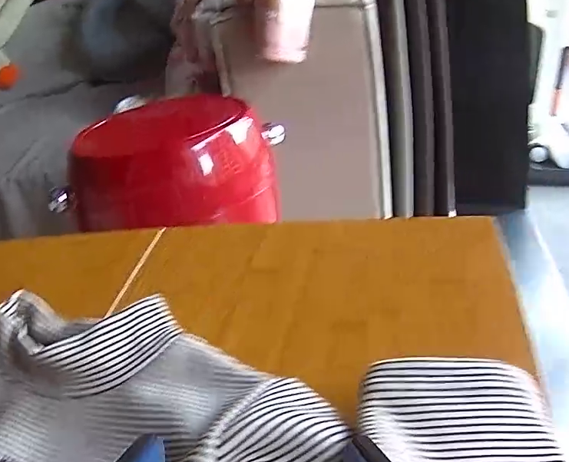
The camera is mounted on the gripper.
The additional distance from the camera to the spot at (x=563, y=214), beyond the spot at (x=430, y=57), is 46.7 cm.
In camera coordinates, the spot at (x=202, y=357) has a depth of 28.6 cm.
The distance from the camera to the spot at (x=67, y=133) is 108.2 cm.
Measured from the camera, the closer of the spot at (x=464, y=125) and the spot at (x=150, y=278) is the spot at (x=150, y=278).
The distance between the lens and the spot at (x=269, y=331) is 33.8 cm.
